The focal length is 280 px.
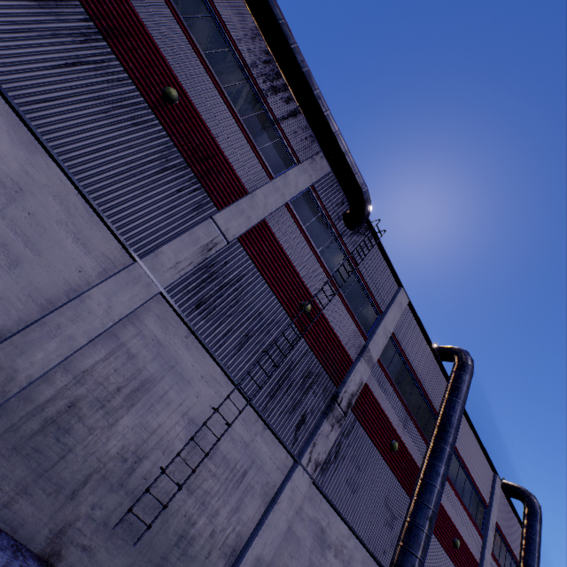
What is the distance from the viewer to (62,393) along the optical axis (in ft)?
19.7

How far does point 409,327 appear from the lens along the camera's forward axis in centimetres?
1540

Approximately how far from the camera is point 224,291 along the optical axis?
8742 millimetres

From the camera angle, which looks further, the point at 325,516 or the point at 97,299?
the point at 325,516

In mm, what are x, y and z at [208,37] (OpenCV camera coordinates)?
(-2612, -8577, 9891)

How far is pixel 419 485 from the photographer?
11.6 metres

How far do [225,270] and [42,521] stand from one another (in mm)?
6714

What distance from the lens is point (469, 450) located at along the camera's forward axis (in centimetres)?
1788

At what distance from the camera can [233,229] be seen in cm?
902

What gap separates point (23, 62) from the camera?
6410 millimetres

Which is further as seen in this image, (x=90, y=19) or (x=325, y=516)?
(x=325, y=516)

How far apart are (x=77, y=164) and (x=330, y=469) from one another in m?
12.3

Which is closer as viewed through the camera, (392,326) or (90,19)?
(90,19)

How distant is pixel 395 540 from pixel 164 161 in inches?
675

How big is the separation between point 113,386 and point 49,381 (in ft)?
4.00

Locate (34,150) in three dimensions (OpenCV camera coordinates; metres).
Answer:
(-5.54, -2.97, 6.32)

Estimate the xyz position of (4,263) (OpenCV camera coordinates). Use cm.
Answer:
(-565, -40, 575)

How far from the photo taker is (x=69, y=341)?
19.9 feet

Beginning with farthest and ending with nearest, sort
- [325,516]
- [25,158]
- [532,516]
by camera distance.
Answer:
1. [532,516]
2. [325,516]
3. [25,158]

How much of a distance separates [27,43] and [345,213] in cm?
1113

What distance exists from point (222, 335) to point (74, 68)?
780 cm

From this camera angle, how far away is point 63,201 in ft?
21.4

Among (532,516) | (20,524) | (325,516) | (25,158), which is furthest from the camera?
(532,516)
